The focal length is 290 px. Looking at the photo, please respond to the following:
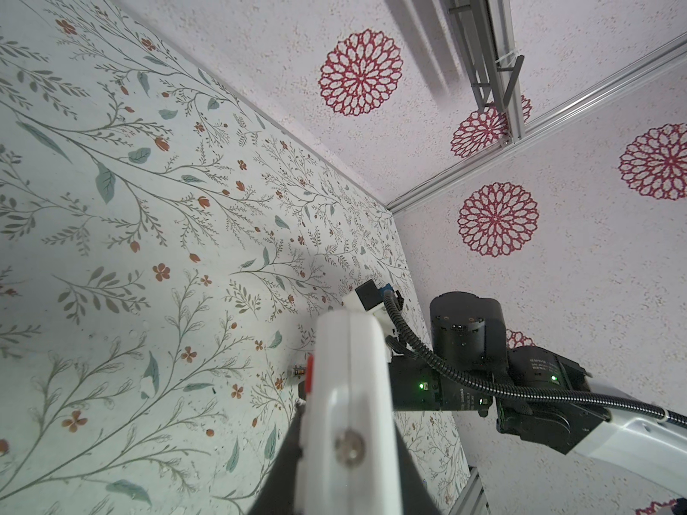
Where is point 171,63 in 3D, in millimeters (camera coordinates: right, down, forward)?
(-236, -250, 396)

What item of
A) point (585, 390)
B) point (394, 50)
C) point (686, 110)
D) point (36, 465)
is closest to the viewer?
point (36, 465)

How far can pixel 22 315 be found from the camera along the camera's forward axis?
7.79 inches

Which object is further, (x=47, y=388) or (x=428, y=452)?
(x=428, y=452)

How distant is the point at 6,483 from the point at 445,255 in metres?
0.898

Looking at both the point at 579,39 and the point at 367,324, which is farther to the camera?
the point at 579,39

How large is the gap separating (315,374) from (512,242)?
0.869 m

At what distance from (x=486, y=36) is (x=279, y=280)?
447mm

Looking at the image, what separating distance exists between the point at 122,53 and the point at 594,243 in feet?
3.124

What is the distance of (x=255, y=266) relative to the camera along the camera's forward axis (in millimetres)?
385

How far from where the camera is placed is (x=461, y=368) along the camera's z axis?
28.7 centimetres

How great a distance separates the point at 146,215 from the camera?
29.2cm

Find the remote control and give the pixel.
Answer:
[349, 379]

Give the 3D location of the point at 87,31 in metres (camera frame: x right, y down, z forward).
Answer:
(-0.277, -0.229, 0.311)

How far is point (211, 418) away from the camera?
0.273 m

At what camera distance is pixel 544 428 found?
0.862 ft

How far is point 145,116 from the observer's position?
0.333 m

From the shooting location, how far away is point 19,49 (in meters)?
0.253
